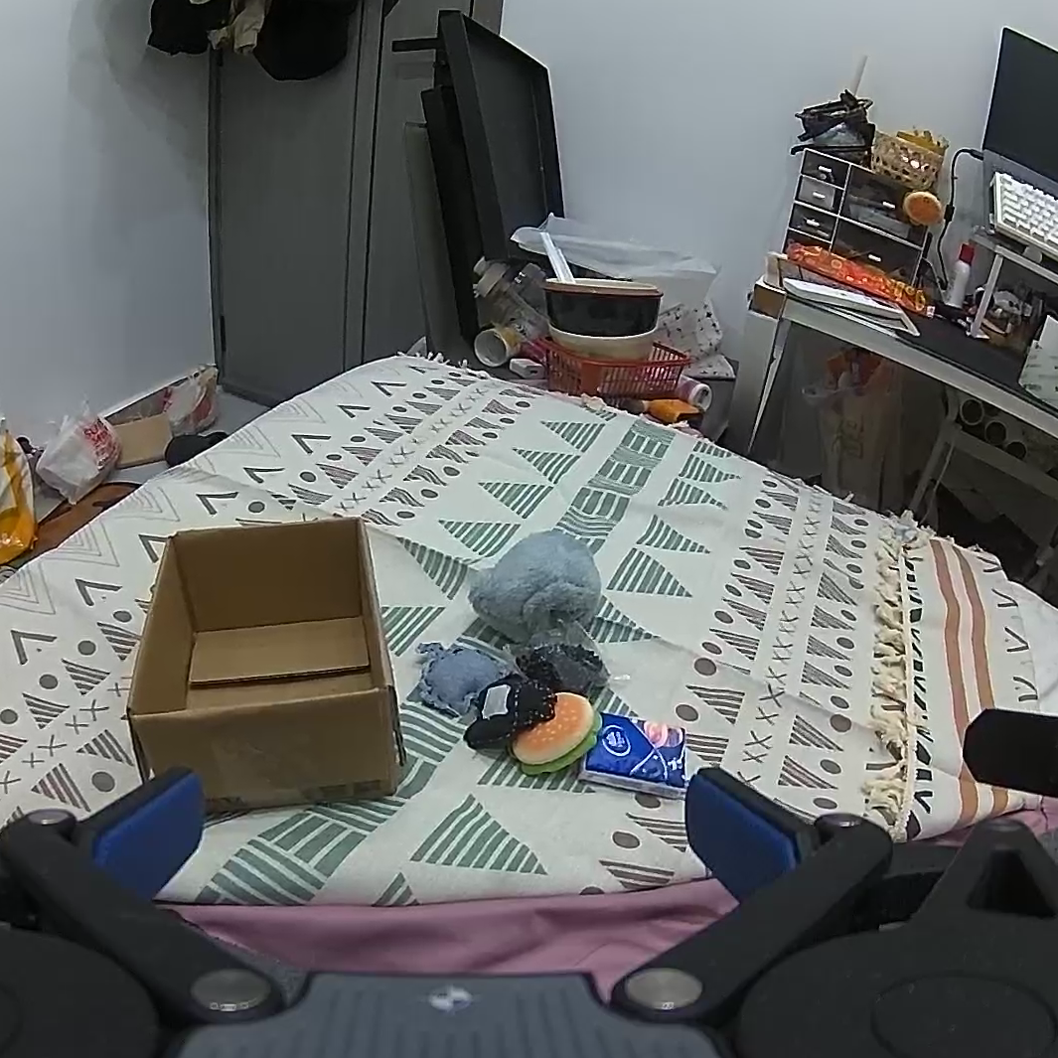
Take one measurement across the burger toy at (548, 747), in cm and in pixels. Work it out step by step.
True size ~ 6.4 cm
Endpoints: (526, 772), (591, 703)
Size in pixels = sqrt((591 - 526)**2 + (772 - 703)**2) = 95 px
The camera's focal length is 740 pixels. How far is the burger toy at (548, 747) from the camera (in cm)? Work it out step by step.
Depth = focal length * true size / size in pixels = 740 * 6.4 / 95 = 49.9 cm
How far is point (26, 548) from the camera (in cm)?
137.9
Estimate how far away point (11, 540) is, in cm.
134.4
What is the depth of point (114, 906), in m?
0.07
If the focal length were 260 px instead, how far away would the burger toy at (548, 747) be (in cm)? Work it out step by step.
Depth = focal length * true size / size in pixels = 260 * 6.4 / 95 = 17.5 cm
